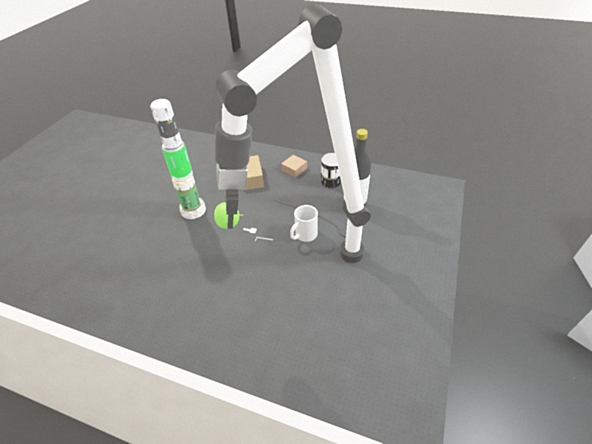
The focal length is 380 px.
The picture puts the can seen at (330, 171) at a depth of 134 centimetres.
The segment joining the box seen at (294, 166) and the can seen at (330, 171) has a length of 17 centimetres.
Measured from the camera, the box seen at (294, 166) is 145 centimetres away.
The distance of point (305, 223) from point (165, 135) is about 48 centimetres.
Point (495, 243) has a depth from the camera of 209 centimetres.
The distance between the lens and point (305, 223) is 116 centimetres.
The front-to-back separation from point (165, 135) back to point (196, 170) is 42 centimetres.
